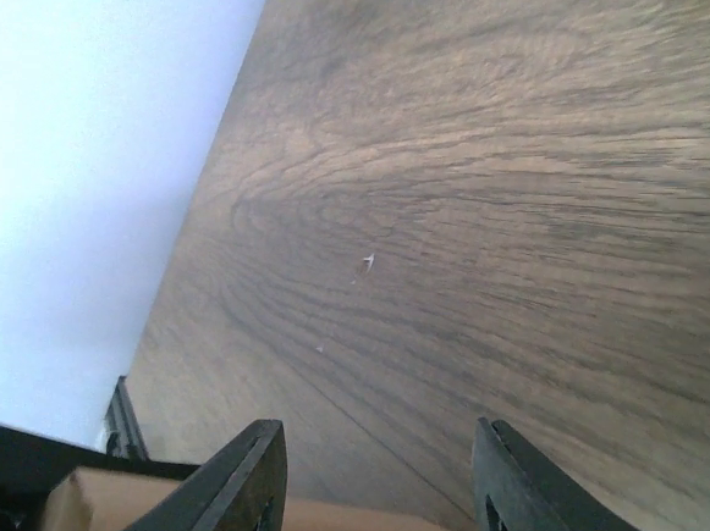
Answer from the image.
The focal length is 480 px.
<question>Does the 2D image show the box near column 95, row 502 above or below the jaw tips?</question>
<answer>Below</answer>
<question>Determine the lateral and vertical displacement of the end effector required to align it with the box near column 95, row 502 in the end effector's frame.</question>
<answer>Left by 7.1 cm / down by 3.1 cm</answer>
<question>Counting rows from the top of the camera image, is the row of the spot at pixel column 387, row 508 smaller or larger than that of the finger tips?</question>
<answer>Larger</answer>
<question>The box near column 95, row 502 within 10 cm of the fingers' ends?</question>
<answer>Yes</answer>
